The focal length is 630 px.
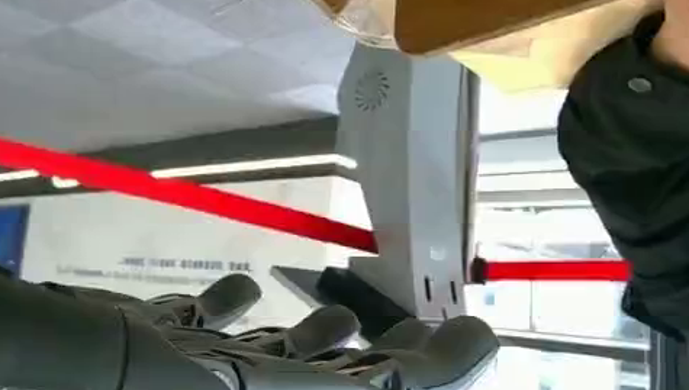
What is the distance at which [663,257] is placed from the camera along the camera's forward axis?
70.9cm

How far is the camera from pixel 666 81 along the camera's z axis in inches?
16.68

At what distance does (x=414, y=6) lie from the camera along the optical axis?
0.170m

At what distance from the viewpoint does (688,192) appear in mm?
656

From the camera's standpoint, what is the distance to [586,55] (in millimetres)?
528

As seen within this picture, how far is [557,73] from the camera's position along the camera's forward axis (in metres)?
0.572

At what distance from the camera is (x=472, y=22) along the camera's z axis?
15.7 centimetres
